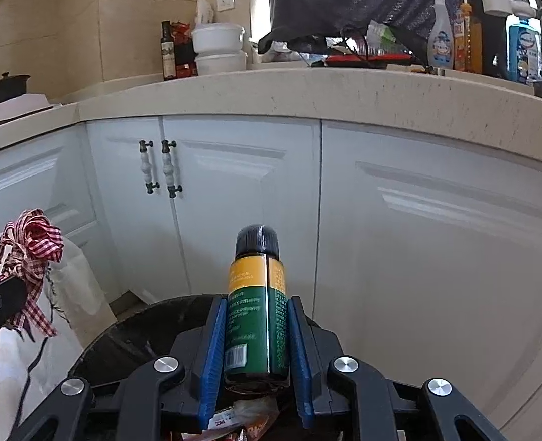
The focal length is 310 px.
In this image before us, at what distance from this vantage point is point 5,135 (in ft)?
1.847

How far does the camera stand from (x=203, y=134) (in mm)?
513

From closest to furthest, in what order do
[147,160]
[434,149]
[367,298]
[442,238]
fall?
[434,149]
[442,238]
[367,298]
[147,160]

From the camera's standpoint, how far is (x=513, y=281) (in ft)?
0.964

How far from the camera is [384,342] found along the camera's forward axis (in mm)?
454

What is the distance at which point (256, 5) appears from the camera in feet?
3.151

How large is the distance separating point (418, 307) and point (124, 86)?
1.041m

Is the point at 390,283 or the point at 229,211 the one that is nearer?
the point at 390,283

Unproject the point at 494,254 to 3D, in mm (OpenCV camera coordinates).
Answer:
(270, 38, 303)

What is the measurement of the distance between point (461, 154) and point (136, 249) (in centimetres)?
84.7

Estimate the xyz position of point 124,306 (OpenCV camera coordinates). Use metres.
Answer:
(-0.548, 0.320, 1.038)

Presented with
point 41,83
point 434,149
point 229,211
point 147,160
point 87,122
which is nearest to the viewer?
point 434,149

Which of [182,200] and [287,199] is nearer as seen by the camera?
[287,199]

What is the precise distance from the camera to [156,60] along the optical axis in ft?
3.185

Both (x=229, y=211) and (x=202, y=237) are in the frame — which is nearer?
(x=229, y=211)

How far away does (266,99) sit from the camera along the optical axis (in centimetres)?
38.8

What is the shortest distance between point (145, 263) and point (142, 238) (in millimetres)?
98

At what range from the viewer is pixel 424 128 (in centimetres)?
28.9

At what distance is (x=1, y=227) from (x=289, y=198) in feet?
2.583

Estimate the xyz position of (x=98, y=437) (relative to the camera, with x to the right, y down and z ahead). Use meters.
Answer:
(-0.043, 0.055, 0.055)

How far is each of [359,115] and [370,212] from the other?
13.1 centimetres

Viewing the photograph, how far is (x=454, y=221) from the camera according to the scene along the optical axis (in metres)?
0.326
